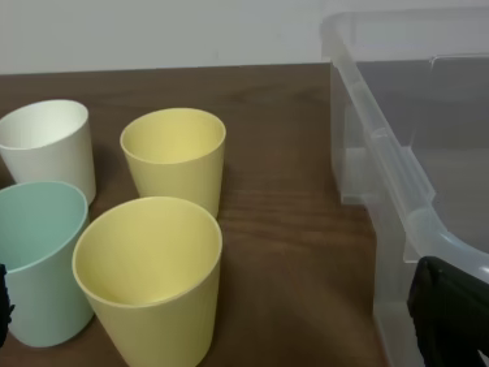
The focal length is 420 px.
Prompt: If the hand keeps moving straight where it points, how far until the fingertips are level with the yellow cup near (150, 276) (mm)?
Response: 126 mm

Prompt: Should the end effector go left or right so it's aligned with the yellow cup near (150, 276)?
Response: Left

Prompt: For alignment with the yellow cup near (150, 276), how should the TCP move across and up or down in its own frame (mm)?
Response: Left by 30 mm; down by 123 mm

